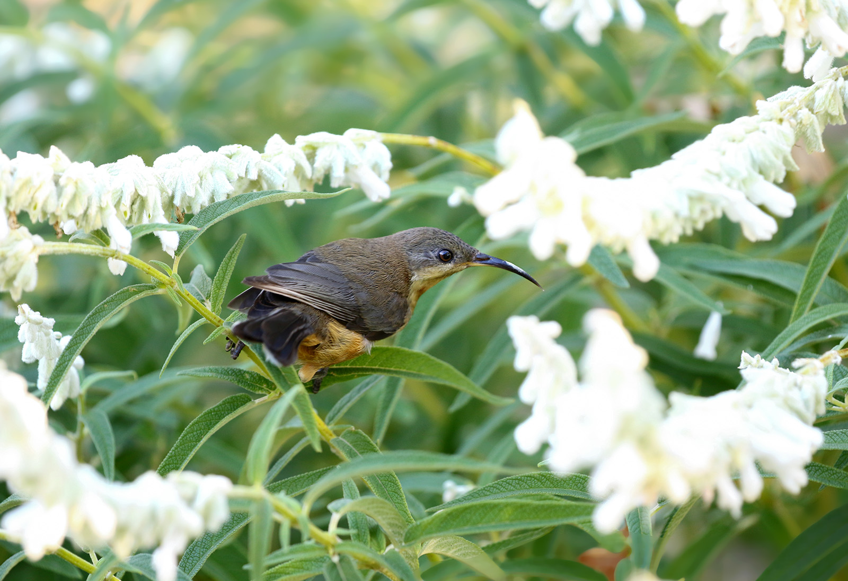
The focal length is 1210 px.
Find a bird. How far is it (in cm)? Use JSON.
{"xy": [349, 295], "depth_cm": 45.1}
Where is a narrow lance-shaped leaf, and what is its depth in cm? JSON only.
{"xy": [409, 371], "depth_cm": 37.5}
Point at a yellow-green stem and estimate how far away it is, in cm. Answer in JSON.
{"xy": [176, 288], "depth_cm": 34.9}
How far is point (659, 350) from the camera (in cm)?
47.7
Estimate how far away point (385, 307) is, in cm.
46.5
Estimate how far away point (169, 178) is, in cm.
35.4
